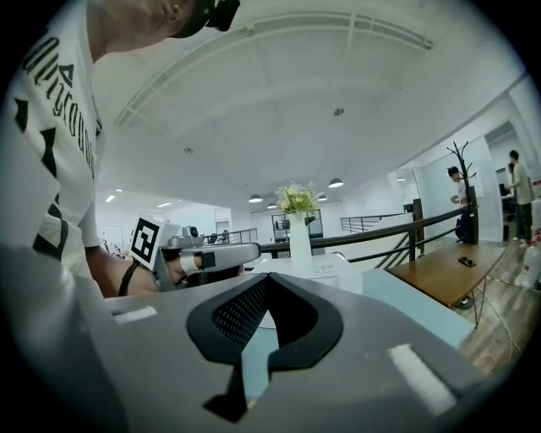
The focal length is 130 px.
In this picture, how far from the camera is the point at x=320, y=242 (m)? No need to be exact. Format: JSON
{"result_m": 1.00}

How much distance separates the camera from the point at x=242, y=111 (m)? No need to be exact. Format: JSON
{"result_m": 2.08}

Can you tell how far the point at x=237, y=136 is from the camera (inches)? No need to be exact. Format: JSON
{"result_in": 104}

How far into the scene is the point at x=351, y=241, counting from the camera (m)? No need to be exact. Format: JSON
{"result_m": 0.94}

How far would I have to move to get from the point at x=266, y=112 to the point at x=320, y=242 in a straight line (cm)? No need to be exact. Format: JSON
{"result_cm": 258}

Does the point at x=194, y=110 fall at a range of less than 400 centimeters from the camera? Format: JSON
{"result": true}

